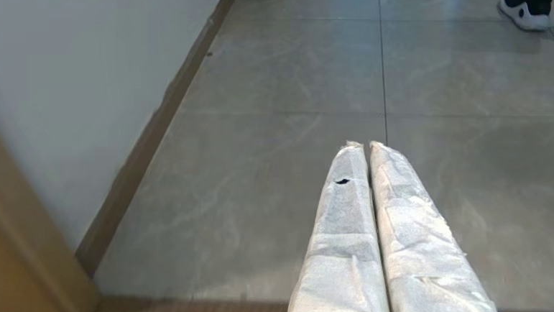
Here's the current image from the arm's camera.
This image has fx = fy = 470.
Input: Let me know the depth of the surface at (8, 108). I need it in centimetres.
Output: 75.6 centimetres
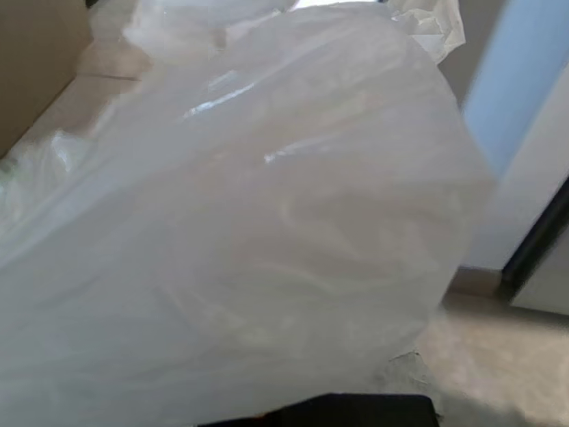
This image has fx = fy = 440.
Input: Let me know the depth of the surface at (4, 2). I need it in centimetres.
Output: 104.5 centimetres
